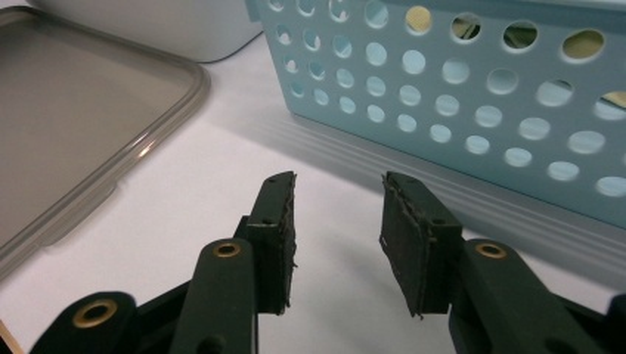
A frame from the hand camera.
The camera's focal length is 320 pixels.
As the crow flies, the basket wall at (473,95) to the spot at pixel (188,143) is 5.8 inches.
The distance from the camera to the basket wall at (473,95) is 4.4 inches.
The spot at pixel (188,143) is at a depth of 7.2 inches.
